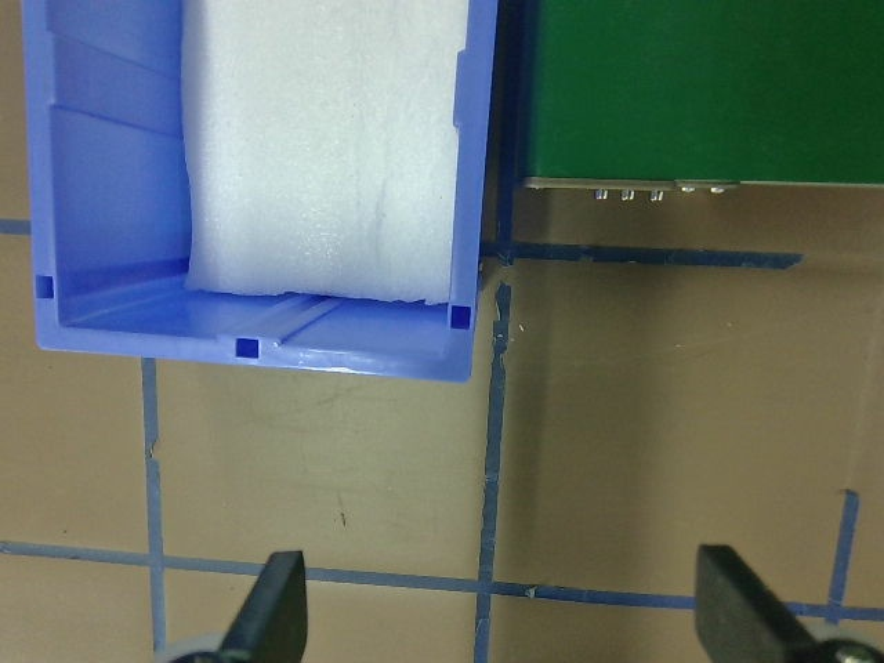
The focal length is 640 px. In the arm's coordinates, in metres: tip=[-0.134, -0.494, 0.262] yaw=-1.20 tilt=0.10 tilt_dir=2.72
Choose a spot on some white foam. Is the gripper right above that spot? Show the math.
White foam: at (321, 134)
Where the gripper would land: (493, 352)
Offset right in the picture ≈ -0.105 m
Offset up in the picture ≈ 0.136 m
Picture right, in the arm's axes = (cos(yaw), sin(yaw)) = (cos(-1.20), sin(-1.20)) = (0.362, -0.932)
Picture up, in the arm's axes = (-sin(yaw), cos(yaw)) = (0.932, 0.362)
Move = offset right × picture right + offset up × picture up = -0.105 × (0.362, -0.932) + 0.136 × (0.932, 0.362) = (0.089, 0.147) m
Target = tip + move = (-0.134, -0.494) + (0.089, 0.147) = (-0.045, -0.347) m
Length of the move = √(0.089² + 0.147²) = 0.172 m
Lined up (within 0.02 m)? 0.172 ≥ 0.02, so no
